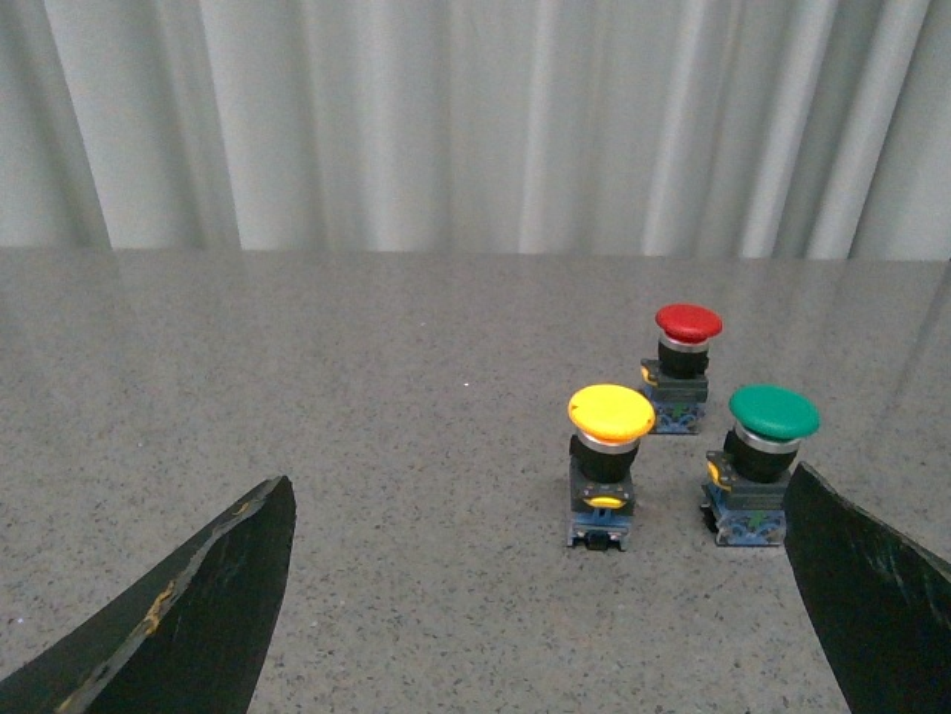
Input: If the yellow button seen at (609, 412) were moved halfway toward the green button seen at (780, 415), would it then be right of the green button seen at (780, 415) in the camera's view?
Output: No.
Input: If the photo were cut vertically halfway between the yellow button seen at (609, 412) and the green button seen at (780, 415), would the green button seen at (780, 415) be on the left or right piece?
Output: Right.
